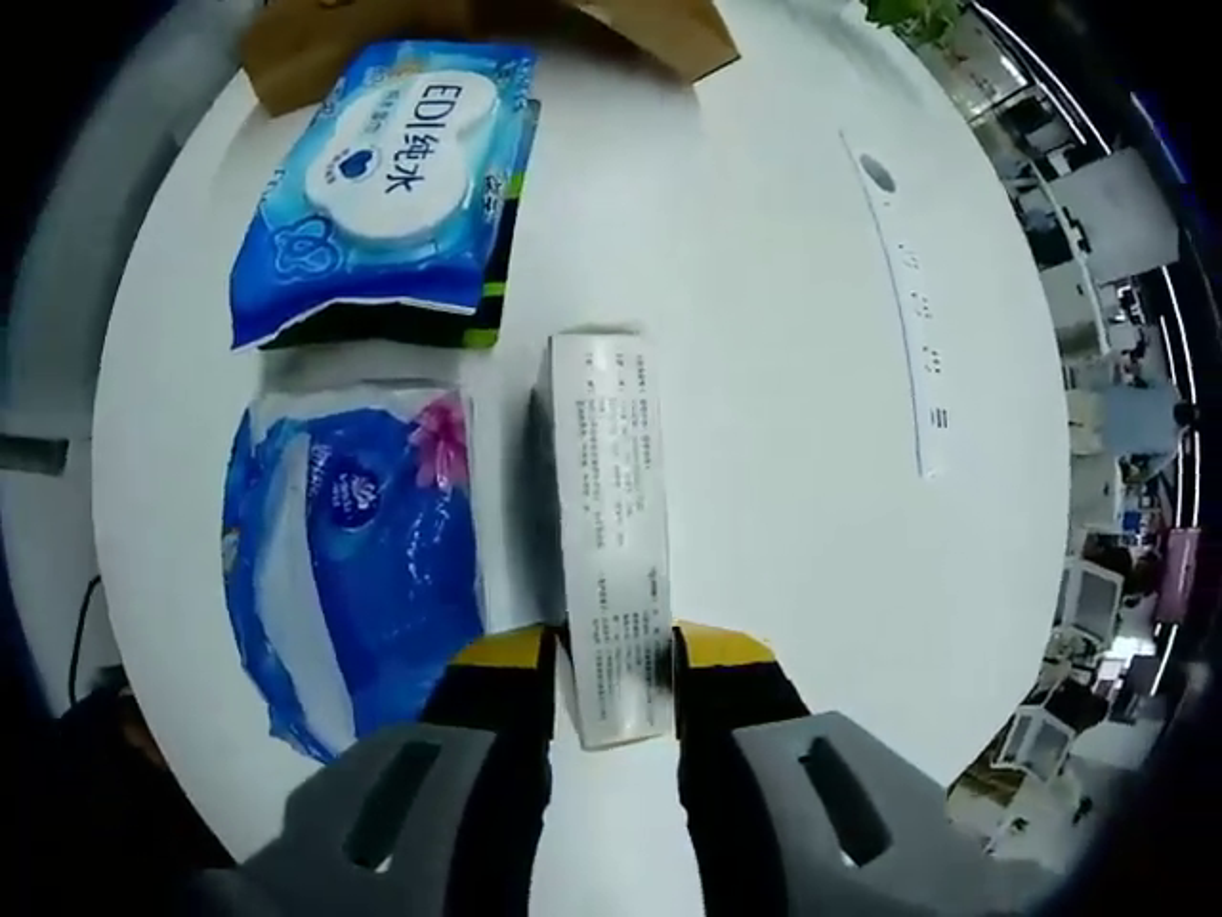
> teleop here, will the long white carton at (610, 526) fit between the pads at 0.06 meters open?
Yes
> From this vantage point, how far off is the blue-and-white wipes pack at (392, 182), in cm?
10.8 centimeters
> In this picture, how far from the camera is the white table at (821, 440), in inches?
7.4 inches
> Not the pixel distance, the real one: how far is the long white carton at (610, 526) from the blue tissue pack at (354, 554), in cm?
6.9 centimeters
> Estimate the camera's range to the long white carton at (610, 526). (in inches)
3.9 inches
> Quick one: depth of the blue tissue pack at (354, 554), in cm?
8.8 centimeters
